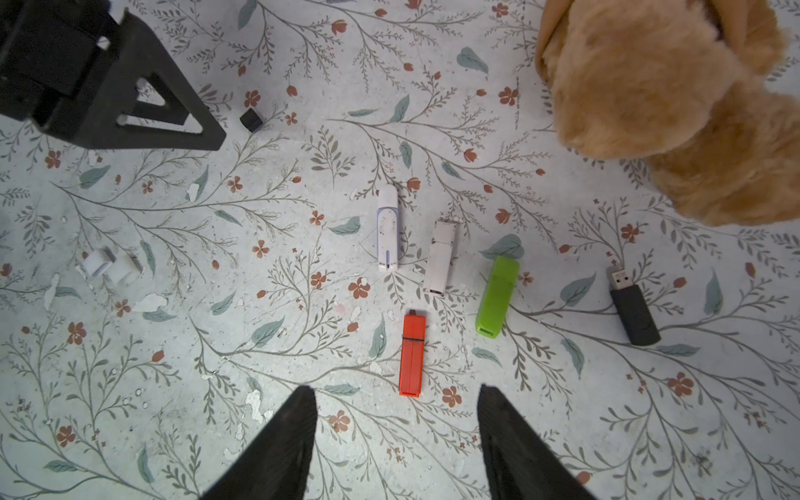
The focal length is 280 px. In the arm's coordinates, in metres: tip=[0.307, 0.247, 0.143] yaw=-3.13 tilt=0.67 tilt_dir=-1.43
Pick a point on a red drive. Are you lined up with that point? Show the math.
Red drive: at (412, 356)
Going straight down, the gripper lands at: (413, 350)
Offset right in the image ≈ -0.001 m
Offset up in the image ≈ -0.004 m
Image right, in the arm's axes = (cos(yaw), sin(yaw)) = (cos(-3.13), sin(-3.13)) = (-1.000, -0.012)
Image up, in the arm's axes = (-sin(yaw), cos(yaw)) = (0.012, -1.000)
Move = offset right * image right + offset up * image up = -0.001 * (-1.000, -0.012) + (-0.004) * (0.012, -1.000) = (0.001, 0.004) m
New position = tip + move = (0.307, 0.247) + (0.001, 0.004) = (0.308, 0.251) m
Distance to move = sqrt(0.001^2 + 0.004^2) = 0.004 m
Lined up (within 0.02 m)? 0.004 < 0.02, so yes
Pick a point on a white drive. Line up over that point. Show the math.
White drive: at (442, 256)
Going straight down, the gripper lands at: (413, 350)
Offset right in the image ≈ 0.024 m
Offset up in the image ≈ 0.067 m
Image right, in the arm's axes = (cos(yaw), sin(yaw)) = (cos(-3.13), sin(-3.13)) = (-1.000, -0.012)
Image up, in the arm's axes = (-sin(yaw), cos(yaw)) = (0.012, -1.000)
Move = offset right * image right + offset up * image up = 0.024 * (-1.000, -0.012) + 0.067 * (0.012, -1.000) = (-0.023, -0.067) m
New position = tip + move = (0.307, 0.247) + (-0.023, -0.067) = (0.284, 0.180) m
Distance to move = sqrt((-0.023)^2 + (-0.067)^2) = 0.071 m
Lined up already (within 0.02 m)? 0.071 >= 0.02, so no
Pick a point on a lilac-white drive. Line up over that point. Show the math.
Lilac-white drive: at (387, 228)
Going straight down, the gripper lands at: (413, 350)
Offset right in the image ≈ -0.020 m
Offset up in the image ≈ 0.088 m
Image right, in the arm's axes = (cos(yaw), sin(yaw)) = (cos(-3.13), sin(-3.13)) = (-1.000, -0.012)
Image up, in the arm's axes = (-sin(yaw), cos(yaw)) = (0.012, -1.000)
Move = offset right * image right + offset up * image up = -0.020 * (-1.000, -0.012) + 0.088 * (0.012, -1.000) = (0.021, -0.088) m
New position = tip + move = (0.307, 0.247) + (0.021, -0.088) = (0.328, 0.159) m
Distance to move = sqrt(0.021^2 + (-0.088)^2) = 0.090 m
Lined up already (within 0.02 m)? 0.090 >= 0.02, so no
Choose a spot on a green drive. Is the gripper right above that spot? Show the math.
Green drive: at (498, 295)
Going straight down, the gripper lands at: (413, 350)
Offset right in the image ≈ 0.064 m
Offset up in the image ≈ 0.039 m
Image right, in the arm's axes = (cos(yaw), sin(yaw)) = (cos(-3.13), sin(-3.13)) = (-1.000, -0.012)
Image up, in the arm's axes = (-sin(yaw), cos(yaw)) = (0.012, -1.000)
Move = offset right * image right + offset up * image up = 0.064 * (-1.000, -0.012) + 0.039 * (0.012, -1.000) = (-0.064, -0.040) m
New position = tip + move = (0.307, 0.247) + (-0.064, -0.040) = (0.243, 0.207) m
Distance to move = sqrt((-0.064)^2 + (-0.040)^2) = 0.075 m
Lined up (within 0.02 m)? 0.075 >= 0.02, so no
